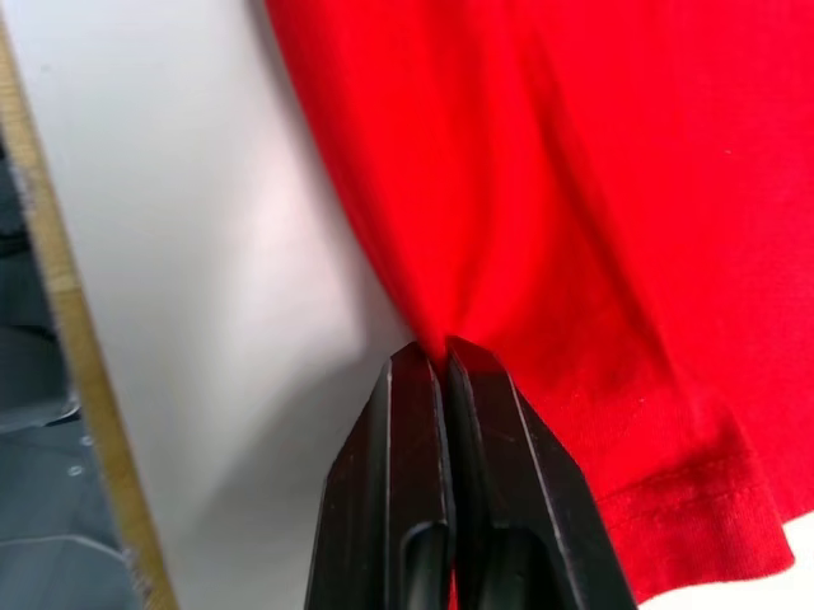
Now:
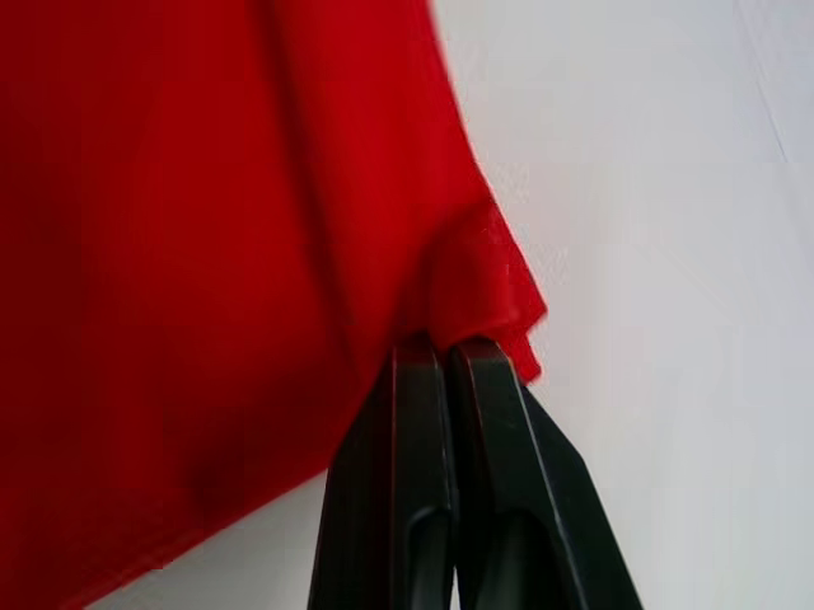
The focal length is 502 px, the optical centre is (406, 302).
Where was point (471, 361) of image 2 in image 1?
on the gripper
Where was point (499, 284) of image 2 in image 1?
moved
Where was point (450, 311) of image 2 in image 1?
moved
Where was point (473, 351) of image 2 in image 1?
on the gripper
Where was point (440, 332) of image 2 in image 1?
on the gripper
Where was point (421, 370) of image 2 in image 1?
on the gripper
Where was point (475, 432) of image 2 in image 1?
on the gripper
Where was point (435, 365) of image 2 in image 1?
on the gripper
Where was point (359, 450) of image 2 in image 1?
on the gripper
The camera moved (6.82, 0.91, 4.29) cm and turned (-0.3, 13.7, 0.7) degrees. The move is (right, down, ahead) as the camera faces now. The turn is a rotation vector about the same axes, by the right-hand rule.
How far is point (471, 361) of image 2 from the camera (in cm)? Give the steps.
Match in image 1: it moves with the camera, so can't triangulate
Depth ≈ 7.3 cm
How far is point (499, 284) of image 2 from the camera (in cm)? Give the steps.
Match in image 1: it moved, so can't triangulate
Depth ≈ 8.7 cm
